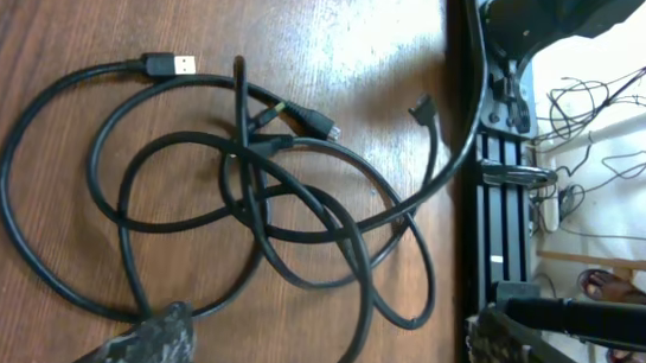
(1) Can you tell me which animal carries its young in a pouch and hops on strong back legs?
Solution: A kangaroo carries its young in a pouch and hops on strong back legs.
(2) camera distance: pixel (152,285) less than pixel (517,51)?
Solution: yep
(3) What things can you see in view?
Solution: I can see tangled black cables with plugs on a brown wood-grain surface, a black metal frame at its edge, and more thin wires over a pale area beyond.
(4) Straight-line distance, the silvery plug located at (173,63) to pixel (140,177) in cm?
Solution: Looks like 7.8 centimeters.
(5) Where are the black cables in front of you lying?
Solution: On a brown wood-grain tabletop.
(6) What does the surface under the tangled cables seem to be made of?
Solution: It seems to be made of brown wood, or something with a wood-grain finish.
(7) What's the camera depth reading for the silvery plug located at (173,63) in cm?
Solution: About 26.1 centimeters from the camera.
